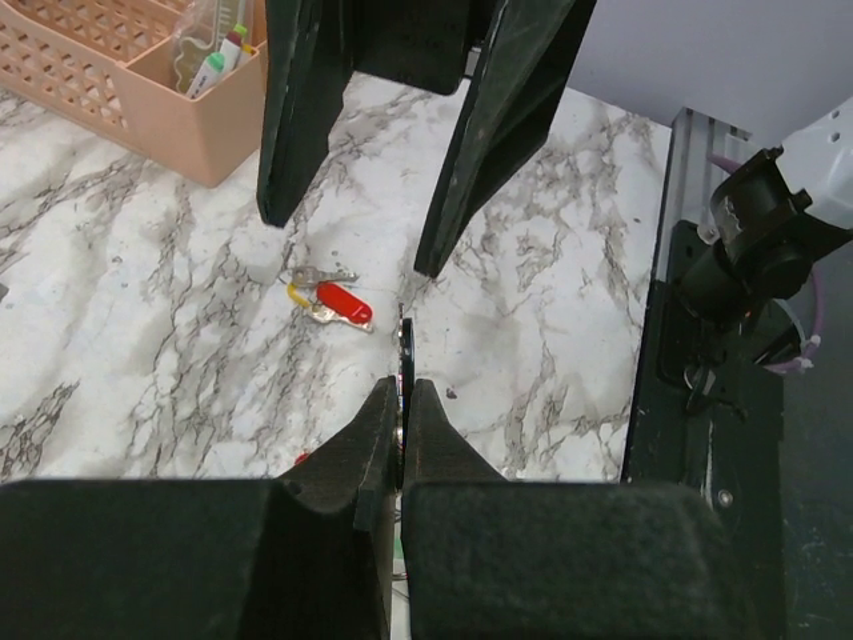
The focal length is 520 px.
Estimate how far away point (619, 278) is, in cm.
49.0
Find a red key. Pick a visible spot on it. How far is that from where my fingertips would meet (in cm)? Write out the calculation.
Where the fingertips would meet: at (407, 392), depth ≈ 14.9 cm
Red key: at (333, 296), depth ≈ 41.3 cm
Ahead = object depth − fingertip depth = 41.3 − 14.9 = 26.4 cm
Right of the fingertips ≈ -7.0 cm
Down from the fingertips ≈ -4.2 cm
Total distance = √(ahead² + right² + down²) = √(26.4² + (-7.0)² + (-4.2)²) = 27.6 cm
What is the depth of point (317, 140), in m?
0.167
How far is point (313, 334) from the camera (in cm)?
39.8
